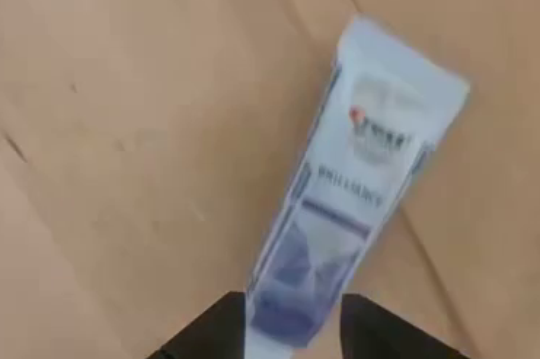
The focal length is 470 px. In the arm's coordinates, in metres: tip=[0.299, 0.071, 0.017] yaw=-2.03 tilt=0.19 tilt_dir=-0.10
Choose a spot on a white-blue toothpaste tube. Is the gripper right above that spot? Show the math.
White-blue toothpaste tube: pixel (348, 214)
Where the gripper would land: (301, 299)
Gap right in the picture ≈ 0.011 m
Gap up in the picture ≈ 0.021 m
Picture right, in the arm's axes = (cos(yaw), sin(yaw)) = (cos(-2.03), sin(-2.03)) = (-0.443, -0.896)
Picture up, in the arm's axes = (-sin(yaw), cos(yaw)) = (0.896, -0.443)
Move = gap right × picture right + gap up × picture up = 0.011 × (-0.443, -0.896) + 0.021 × (0.896, -0.443) = (0.014, -0.019) m
Target = tip + move = (0.299, 0.071) + (0.014, -0.019) = (0.313, 0.052) m
Length of the move = √(0.014² + (-0.019)²) = 0.024 m
Lined up (within 0.02 m)? 0.024 ≥ 0.02, so no
